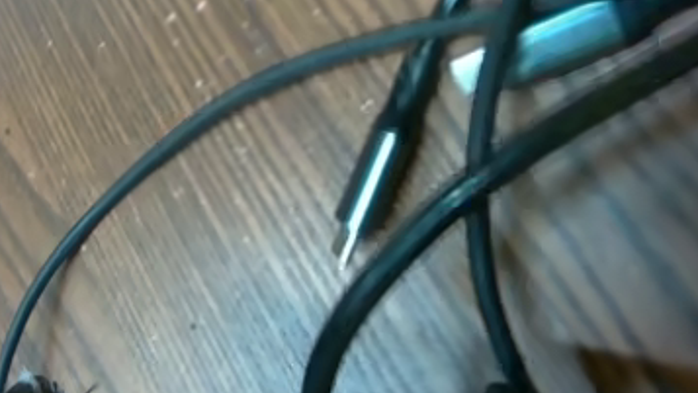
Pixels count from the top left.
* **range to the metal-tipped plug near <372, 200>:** 5.2 inches.
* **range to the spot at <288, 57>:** 5.8 inches.
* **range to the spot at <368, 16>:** 5.4 inches.
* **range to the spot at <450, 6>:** 5.0 inches.
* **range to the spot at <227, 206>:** 6.1 inches.
